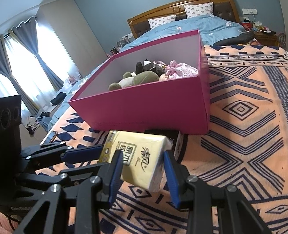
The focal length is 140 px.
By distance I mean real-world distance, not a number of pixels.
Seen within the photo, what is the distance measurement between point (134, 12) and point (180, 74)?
235.5 centimetres

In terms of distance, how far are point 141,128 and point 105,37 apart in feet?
9.518

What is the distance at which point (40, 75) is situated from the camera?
1.899m

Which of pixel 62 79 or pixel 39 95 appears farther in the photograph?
pixel 62 79

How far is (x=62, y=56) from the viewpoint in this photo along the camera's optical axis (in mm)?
2106

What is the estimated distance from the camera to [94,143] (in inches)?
12.19

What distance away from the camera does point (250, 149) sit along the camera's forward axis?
144mm

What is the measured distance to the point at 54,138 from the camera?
1.434ft

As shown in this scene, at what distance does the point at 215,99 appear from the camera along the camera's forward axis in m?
0.240

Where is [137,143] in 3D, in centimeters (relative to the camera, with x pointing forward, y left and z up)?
(13.0, 0.6, -2.6)

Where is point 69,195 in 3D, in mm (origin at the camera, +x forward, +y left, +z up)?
(63, 45, -48)

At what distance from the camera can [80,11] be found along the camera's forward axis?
2.051 meters

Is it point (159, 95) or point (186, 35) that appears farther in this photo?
point (186, 35)

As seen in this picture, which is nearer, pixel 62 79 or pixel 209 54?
pixel 209 54

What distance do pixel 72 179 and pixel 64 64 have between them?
9.317 ft

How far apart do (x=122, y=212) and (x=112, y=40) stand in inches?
114.90

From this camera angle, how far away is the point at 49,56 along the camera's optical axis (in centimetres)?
191.8
